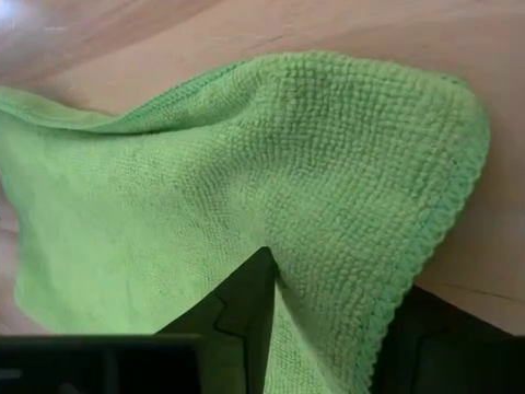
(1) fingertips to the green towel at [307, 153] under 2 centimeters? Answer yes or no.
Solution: no
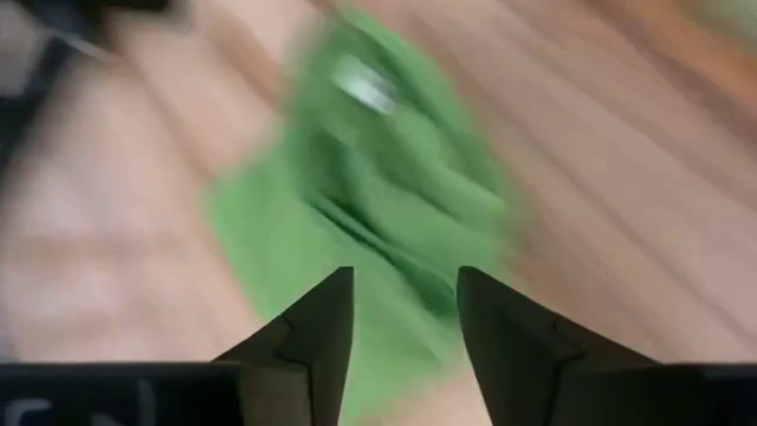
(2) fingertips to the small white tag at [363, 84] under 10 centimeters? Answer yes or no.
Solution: no
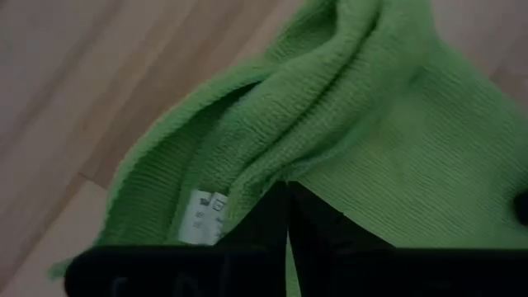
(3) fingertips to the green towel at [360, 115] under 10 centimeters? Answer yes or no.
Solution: yes
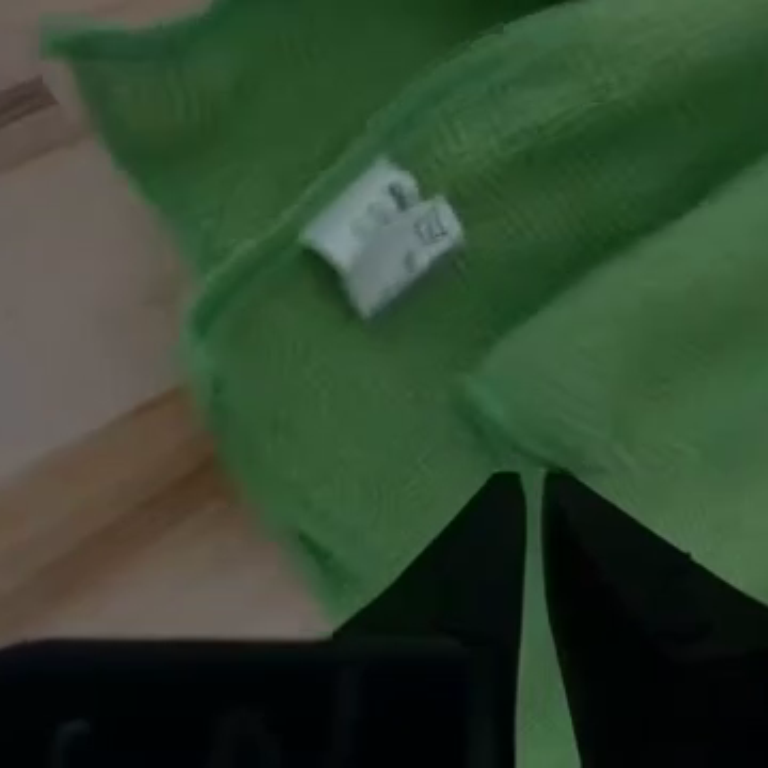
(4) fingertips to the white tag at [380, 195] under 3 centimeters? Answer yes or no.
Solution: no
